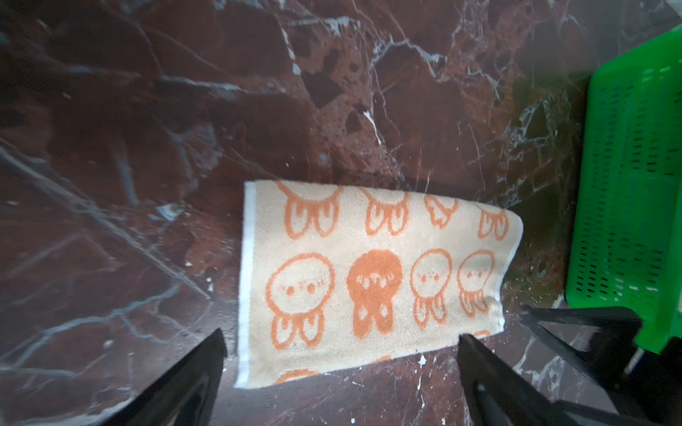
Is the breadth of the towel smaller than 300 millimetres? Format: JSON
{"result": true}
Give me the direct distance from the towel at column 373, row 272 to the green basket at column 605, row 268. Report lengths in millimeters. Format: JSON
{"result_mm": 301}
